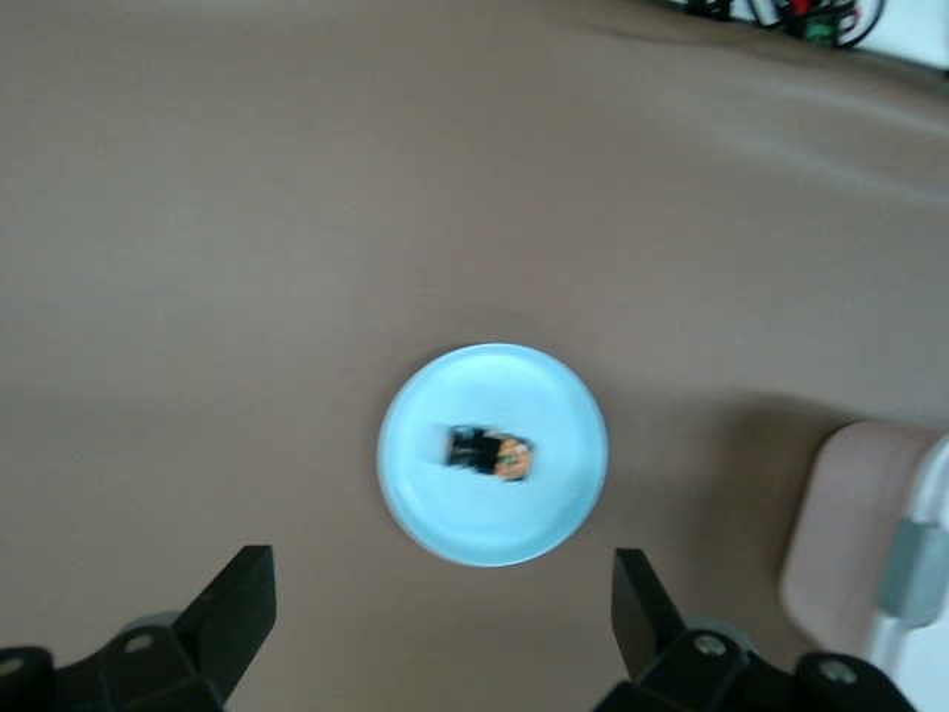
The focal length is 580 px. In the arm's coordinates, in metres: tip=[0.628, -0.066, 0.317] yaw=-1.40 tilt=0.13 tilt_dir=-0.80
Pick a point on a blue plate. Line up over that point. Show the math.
Blue plate: pixel (476, 519)
Spot straight below the gripper: (425, 432)
Error right in the image: about 0.042 m
Error up in the image: about -0.076 m
Image right, in the arm's axes = (cos(yaw), sin(yaw)) = (cos(-1.40), sin(-1.40)) = (0.170, -0.985)
Image up, in the arm's axes = (-sin(yaw), cos(yaw)) = (0.985, 0.170)
Move = error right * image right + error up * image up = 0.042 * (0.170, -0.985) + (-0.076) * (0.985, 0.170) = (-0.068, -0.054) m
New position = tip + move = (0.628, -0.066) + (-0.068, -0.054) = (0.560, -0.120) m
Length of the move = sqrt((-0.068)^2 + (-0.054)^2) = 0.087 m
Lined up before moving (within 0.02 m)? 0.087 >= 0.02, so no
